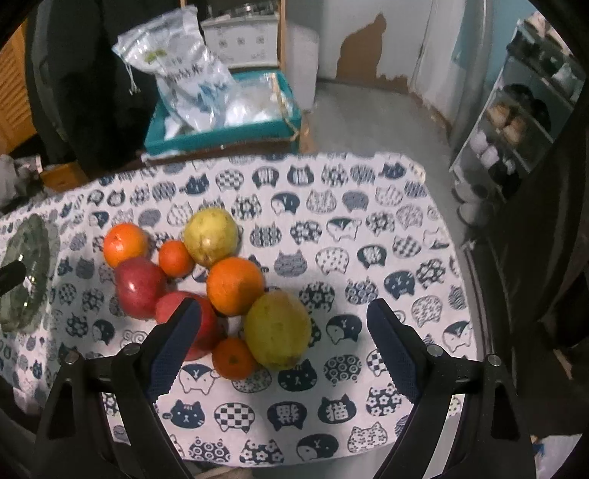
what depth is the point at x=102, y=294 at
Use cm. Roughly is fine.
about 24 centimetres
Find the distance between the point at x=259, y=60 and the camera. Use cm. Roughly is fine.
about 54 centimetres
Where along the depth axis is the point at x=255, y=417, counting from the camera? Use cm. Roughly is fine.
about 18 centimetres
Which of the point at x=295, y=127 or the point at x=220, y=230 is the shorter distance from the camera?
the point at x=220, y=230
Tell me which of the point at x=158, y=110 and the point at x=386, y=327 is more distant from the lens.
the point at x=158, y=110
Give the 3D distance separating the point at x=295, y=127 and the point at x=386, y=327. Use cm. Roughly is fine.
about 46 centimetres
